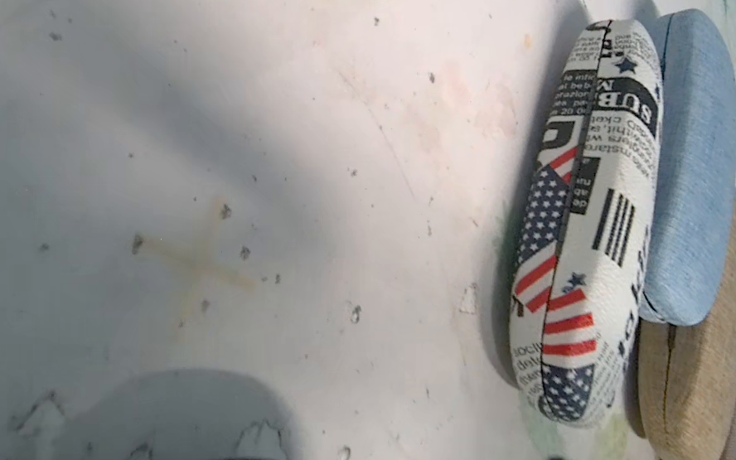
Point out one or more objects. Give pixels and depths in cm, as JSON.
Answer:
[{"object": "newspaper-print case", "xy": [582, 222], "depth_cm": 20.9}]

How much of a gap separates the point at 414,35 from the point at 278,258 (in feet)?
0.280

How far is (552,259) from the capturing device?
20.8cm

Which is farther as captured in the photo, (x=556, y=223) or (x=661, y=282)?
(x=661, y=282)

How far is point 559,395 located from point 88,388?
0.153m

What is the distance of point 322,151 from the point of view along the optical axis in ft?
0.490

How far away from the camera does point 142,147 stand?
109 millimetres

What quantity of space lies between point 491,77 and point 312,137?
3.90 inches

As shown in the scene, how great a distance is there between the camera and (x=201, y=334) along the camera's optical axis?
12.3 centimetres

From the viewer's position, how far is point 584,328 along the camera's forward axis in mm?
198

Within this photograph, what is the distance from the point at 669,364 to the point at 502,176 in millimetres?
147

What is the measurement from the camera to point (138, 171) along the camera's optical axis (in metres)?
0.109

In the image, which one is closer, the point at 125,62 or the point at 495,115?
the point at 125,62

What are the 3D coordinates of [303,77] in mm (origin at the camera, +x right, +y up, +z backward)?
(-18, 38, -143)

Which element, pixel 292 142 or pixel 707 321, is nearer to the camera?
pixel 292 142

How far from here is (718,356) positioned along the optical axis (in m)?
0.309

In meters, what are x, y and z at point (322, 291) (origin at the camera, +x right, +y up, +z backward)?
(-0.013, -0.015, -0.152)

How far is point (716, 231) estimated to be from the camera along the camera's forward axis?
0.291 metres
